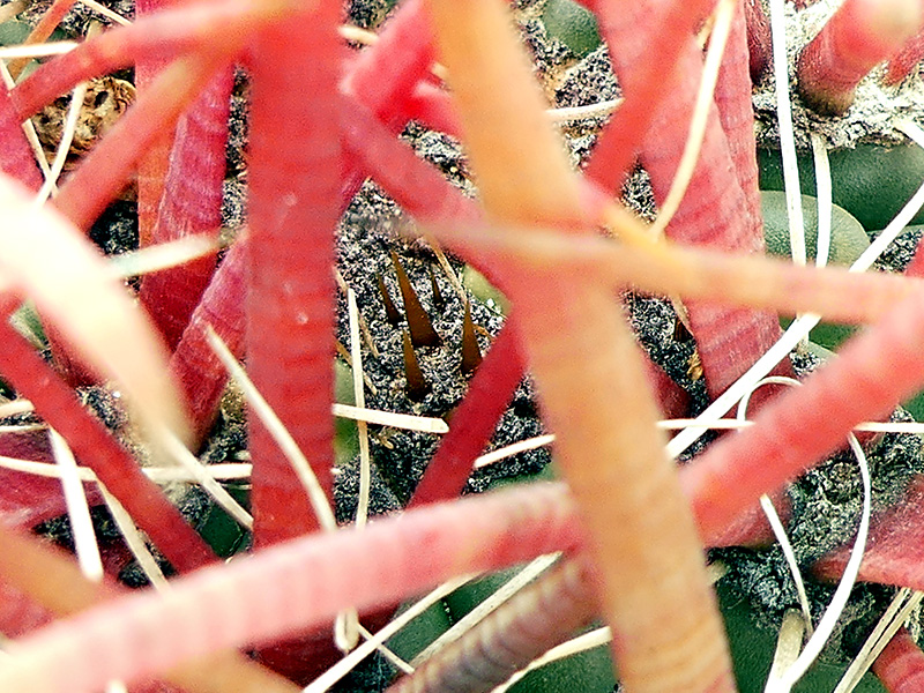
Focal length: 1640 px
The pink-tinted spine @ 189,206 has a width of 0.3 centimeters.
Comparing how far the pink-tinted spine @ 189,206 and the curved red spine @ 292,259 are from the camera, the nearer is the curved red spine.
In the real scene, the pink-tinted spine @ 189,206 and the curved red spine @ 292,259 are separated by 2.4 centimeters, point to point.
